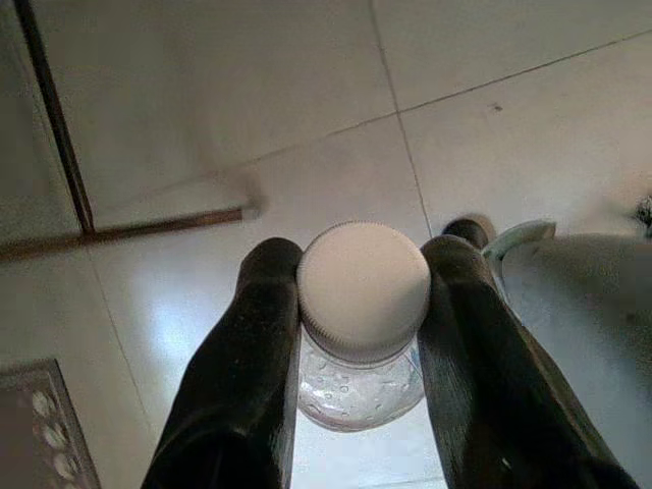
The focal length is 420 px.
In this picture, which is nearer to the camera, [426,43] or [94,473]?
[426,43]

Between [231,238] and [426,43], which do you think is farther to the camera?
[231,238]

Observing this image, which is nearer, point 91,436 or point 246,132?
point 246,132

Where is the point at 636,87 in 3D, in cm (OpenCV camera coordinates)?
(41.6, -21.1, 56.3)

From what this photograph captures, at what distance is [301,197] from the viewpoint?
66.7cm

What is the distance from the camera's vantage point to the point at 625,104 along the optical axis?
0.567 m

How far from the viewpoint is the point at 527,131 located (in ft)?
1.942

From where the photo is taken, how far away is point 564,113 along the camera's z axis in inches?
22.82

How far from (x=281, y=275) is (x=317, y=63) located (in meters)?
0.616

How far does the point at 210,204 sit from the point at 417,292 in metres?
0.661

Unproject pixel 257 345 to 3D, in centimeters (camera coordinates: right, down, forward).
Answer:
(-1.1, 1.6, 6.3)

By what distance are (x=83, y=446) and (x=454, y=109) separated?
0.975m

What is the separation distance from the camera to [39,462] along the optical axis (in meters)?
0.884

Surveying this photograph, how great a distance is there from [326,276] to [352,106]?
0.588 metres

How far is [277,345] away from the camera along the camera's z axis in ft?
0.211

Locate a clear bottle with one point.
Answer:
(360, 392)

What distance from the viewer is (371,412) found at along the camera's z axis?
11.7cm

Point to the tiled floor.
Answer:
[205, 122]

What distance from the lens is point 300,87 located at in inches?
25.24
